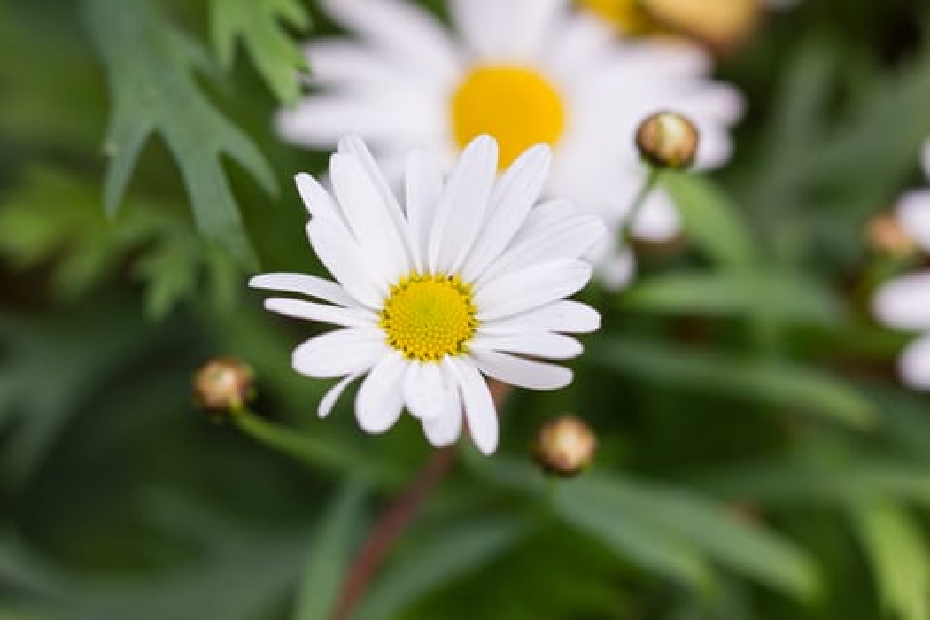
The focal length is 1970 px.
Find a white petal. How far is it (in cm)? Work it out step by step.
Location: (364, 117)
Endpoints: (275, 123), (443, 112)
Size in pixels = sqrt((443 - 275)**2 + (123 - 112)**2) = 168 px
Real size ~ 2.3 cm
Depth = focal length * real size / size in pixels = 1970 * 2.3 / 168 = 27.0 cm
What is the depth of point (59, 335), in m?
0.298
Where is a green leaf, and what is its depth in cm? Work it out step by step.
Location: (736, 379)
Endpoints: (594, 348), (874, 408)
Size in pixels = sqrt((874 - 594)**2 + (408 - 348)**2) = 286 px
Real size ~ 3.9 cm
Depth = focal length * real size / size in pixels = 1970 * 3.9 / 286 = 26.9 cm
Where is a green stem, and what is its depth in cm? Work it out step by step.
Location: (317, 450)
Endpoints: (231, 417), (403, 480)
Size in pixels = sqrt((403 - 231)**2 + (480 - 417)**2) = 183 px
Real size ~ 2.1 cm
Depth = focal length * real size / size in pixels = 1970 * 2.1 / 183 = 22.6 cm
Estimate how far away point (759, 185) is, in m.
0.302
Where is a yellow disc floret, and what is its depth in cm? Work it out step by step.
Location: (507, 108)
Endpoints: (452, 101), (564, 117)
Size in pixels = sqrt((564 - 452)**2 + (117 - 101)**2) = 113 px
Real size ~ 1.5 cm
Depth = focal length * real size / size in pixels = 1970 * 1.5 / 113 = 26.2 cm
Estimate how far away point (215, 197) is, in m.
0.212
